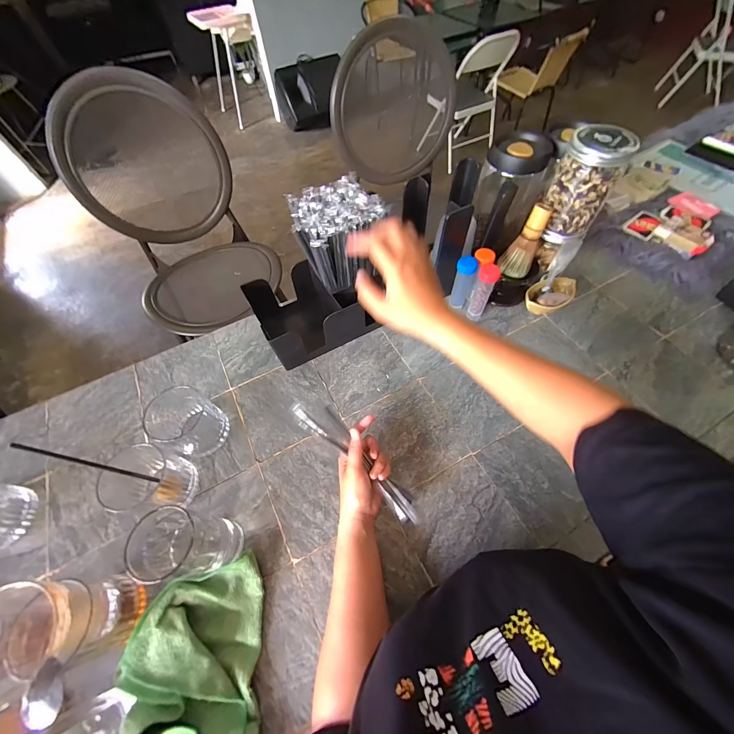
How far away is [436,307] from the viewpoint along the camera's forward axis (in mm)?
340

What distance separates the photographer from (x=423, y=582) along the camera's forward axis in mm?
400

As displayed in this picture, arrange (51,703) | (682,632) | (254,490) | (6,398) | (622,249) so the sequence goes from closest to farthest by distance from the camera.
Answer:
(682,632), (51,703), (254,490), (622,249), (6,398)

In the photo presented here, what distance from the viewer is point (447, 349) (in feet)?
1.126

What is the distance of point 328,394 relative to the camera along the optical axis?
53.9cm

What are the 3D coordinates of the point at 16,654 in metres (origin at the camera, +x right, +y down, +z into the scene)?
(-0.357, 0.293, 0.316)

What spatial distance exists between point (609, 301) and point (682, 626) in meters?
0.642

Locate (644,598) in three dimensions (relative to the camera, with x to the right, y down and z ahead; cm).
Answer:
(17.0, 14.1, 18.9)

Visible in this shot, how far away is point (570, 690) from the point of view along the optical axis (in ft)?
0.585

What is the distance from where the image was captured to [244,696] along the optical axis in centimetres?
34.1

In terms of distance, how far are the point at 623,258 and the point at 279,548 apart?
0.884m

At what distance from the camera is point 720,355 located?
55.6cm

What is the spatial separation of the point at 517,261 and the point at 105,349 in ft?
7.619

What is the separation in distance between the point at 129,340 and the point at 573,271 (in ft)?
7.936

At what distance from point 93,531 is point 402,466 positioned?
1.492 ft

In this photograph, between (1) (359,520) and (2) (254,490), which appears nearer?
(1) (359,520)

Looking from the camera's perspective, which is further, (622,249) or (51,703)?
(622,249)

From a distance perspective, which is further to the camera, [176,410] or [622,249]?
[622,249]

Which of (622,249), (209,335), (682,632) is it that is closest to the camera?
(682,632)

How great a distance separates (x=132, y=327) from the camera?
6.811 ft

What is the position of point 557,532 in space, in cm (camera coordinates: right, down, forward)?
(25.9, 22.6, 42.1)

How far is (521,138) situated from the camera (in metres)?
0.530

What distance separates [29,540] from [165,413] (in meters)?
0.249
